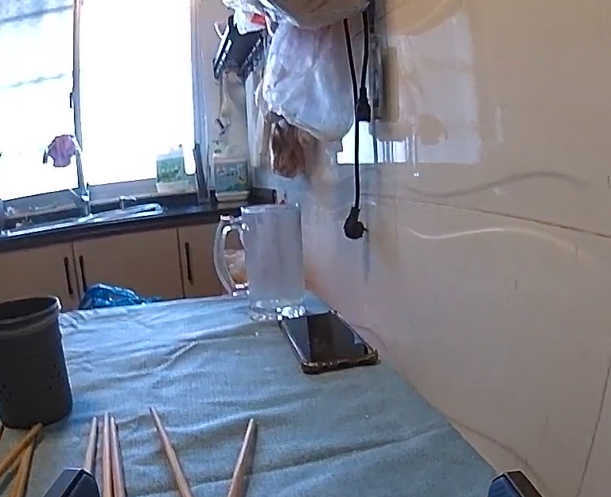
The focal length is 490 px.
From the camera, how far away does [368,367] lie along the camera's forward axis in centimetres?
48.4

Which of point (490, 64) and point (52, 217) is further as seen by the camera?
point (52, 217)

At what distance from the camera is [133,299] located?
1046 mm

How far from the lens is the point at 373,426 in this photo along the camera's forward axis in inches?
14.38

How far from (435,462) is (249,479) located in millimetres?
129

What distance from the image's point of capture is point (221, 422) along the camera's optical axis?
1.230 feet

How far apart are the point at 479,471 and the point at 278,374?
0.234 metres

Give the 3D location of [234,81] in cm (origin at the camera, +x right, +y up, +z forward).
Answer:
(-29.2, 71.4, 197.9)

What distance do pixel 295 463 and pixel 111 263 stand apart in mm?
1421

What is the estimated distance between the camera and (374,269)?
85.4 centimetres

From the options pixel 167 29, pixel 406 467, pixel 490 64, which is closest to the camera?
pixel 406 467

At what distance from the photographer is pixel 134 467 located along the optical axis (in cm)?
30.8

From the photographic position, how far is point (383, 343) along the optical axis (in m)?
0.834

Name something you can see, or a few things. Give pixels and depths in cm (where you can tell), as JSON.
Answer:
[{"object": "glass jug", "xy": [269, 262]}, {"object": "black phone", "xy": [327, 342], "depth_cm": 53.4}, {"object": "cup", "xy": [23, 364], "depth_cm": 35.0}]

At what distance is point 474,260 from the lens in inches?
21.73

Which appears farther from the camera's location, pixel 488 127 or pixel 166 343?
pixel 166 343

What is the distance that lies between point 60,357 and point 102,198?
186.1cm

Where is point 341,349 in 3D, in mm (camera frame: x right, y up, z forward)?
(39, -107, 513)
